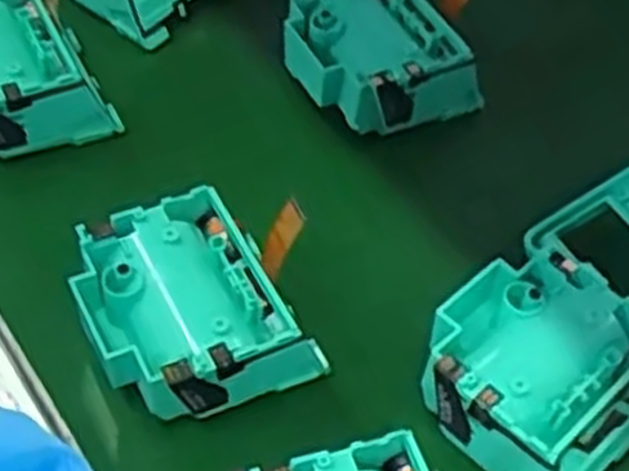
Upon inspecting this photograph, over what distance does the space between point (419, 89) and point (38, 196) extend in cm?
18.6

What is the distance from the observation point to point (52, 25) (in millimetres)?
457

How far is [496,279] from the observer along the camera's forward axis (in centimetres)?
37.0

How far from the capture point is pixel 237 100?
1.644ft

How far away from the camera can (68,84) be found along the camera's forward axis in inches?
16.45

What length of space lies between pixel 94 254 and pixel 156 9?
0.189 meters

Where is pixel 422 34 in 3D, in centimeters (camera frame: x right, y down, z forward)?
(4.8, -8.9, 45.7)

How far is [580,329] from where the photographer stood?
0.360 meters

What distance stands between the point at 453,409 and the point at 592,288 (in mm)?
70

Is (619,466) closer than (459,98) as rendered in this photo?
Yes

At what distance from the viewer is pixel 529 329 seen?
0.360 meters

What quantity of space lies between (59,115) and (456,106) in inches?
7.07

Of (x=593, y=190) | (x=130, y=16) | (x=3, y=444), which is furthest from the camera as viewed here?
(x=130, y=16)

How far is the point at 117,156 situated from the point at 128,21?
7.4 cm

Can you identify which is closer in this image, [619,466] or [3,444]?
[3,444]

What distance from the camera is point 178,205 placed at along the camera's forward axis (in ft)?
1.246

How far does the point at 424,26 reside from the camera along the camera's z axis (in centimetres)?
45.9

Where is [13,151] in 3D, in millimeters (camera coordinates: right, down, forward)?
(-133, -37, 436)

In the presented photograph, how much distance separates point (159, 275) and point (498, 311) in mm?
123

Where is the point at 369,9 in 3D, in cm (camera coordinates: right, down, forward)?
(2.4, -10.2, 46.3)

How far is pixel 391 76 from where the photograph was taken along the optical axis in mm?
429

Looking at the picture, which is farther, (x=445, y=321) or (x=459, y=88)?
(x=459, y=88)

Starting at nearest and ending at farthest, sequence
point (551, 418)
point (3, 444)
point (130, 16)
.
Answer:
point (3, 444), point (551, 418), point (130, 16)
